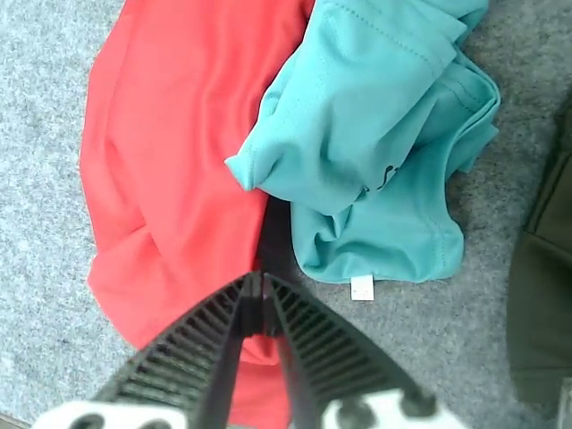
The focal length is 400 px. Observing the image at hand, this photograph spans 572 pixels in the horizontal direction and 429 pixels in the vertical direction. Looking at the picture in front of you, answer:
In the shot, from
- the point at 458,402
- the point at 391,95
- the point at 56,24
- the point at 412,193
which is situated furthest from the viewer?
the point at 56,24

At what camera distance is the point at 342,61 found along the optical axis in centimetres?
15.2

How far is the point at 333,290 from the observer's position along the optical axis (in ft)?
0.888

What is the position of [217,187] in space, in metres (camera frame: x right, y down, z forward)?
(-0.035, -0.015, 0.212)

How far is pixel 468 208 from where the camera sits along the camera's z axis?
252mm

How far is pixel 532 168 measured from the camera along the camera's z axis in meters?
0.244

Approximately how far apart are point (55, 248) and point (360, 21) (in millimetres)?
271

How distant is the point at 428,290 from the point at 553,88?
0.142m

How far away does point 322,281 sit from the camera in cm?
27.2

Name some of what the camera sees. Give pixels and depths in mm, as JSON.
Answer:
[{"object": "red shirt", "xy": [170, 161], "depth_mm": 226}]

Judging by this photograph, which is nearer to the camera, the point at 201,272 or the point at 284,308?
the point at 284,308

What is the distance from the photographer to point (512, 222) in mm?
249

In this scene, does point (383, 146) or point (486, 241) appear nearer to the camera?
point (383, 146)

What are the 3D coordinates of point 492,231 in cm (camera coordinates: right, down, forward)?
(12.8, 1.0, 25.1)

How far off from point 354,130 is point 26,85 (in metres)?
0.267

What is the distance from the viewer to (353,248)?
0.831 ft

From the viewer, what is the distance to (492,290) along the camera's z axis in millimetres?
253

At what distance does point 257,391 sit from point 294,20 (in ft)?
0.751
